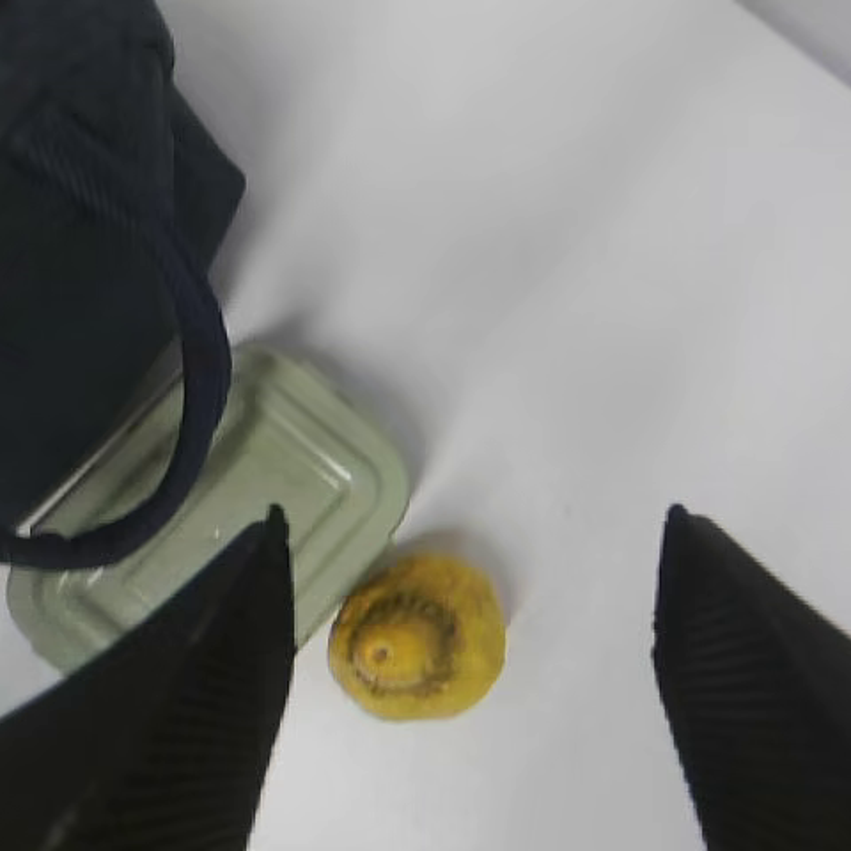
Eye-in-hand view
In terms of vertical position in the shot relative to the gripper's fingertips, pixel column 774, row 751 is further down.
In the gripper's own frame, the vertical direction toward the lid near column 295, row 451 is down.
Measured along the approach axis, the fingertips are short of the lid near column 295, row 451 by 0.205m.
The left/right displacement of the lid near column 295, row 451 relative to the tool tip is 0.069m left.
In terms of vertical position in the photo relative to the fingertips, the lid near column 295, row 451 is further up.
